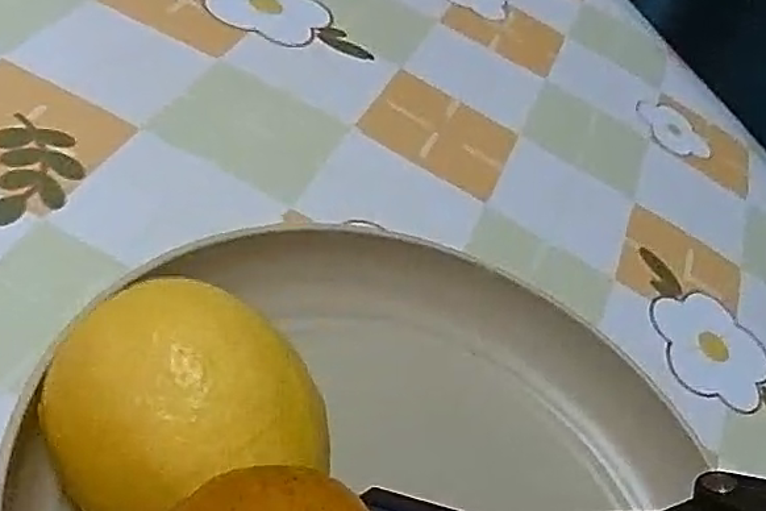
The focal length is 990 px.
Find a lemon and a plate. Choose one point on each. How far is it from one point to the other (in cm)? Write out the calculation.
Lemon: pixel (171, 383), depth ~ 19.1 cm
Plate: pixel (465, 390), depth ~ 27.1 cm
Difference in the image plane ~ 7.4 cm
Depth difference = 27.1 - 19.1 = 8.0 cm
Total distance = sqrt(difference in the image plane**2 + depth difference**2) = sqrt(7.4**2 + 8.0**2) = 10.9 cm
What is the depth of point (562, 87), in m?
0.420
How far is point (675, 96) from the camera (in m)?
0.458
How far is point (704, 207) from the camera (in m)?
0.397
